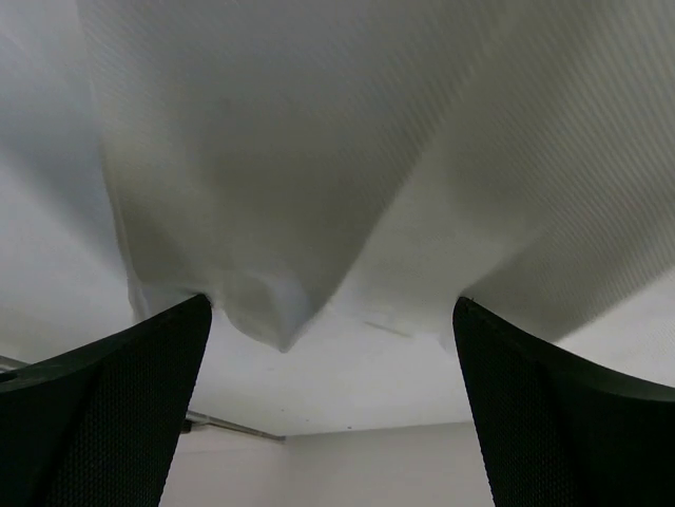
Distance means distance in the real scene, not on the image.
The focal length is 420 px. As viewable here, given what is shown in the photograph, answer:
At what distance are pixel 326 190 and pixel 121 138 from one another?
4.7 centimetres

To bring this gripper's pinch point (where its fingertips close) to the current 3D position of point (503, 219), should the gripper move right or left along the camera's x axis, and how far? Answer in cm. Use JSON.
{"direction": "right", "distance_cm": 5.1}

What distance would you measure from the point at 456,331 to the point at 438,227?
42 mm

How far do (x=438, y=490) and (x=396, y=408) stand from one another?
165 mm

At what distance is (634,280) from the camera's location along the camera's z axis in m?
0.161

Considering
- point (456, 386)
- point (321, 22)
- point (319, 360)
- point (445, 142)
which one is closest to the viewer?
point (321, 22)

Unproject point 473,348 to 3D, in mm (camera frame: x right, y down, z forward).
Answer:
(38, 29, 125)

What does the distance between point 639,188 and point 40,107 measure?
143mm

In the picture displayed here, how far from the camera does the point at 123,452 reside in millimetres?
92

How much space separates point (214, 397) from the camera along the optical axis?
1.057 feet

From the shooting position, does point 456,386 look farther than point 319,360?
Yes

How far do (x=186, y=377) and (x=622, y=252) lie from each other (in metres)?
0.149

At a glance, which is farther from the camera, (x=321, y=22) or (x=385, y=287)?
(x=385, y=287)

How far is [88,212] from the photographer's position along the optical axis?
110mm

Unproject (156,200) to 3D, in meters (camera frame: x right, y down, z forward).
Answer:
(-0.049, -0.013, 0.106)

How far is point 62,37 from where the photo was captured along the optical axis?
0.224 ft

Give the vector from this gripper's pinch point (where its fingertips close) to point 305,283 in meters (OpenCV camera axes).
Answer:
(-0.009, -0.007, 0.002)

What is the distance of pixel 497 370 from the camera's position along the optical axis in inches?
4.11

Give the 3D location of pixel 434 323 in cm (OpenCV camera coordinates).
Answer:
(4.1, 3.5, 19.6)

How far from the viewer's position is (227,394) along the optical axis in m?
0.316

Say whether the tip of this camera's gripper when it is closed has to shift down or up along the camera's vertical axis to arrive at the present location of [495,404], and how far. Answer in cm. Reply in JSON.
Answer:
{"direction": "down", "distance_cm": 2.0}

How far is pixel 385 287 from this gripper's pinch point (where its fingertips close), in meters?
0.023

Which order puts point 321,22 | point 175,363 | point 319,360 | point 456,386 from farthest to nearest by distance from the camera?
point 456,386, point 319,360, point 175,363, point 321,22

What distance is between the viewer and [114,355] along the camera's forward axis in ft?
0.293

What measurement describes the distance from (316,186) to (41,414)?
7.1 centimetres

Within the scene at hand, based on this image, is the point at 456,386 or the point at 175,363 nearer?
the point at 175,363

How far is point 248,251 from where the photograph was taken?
0.130 metres
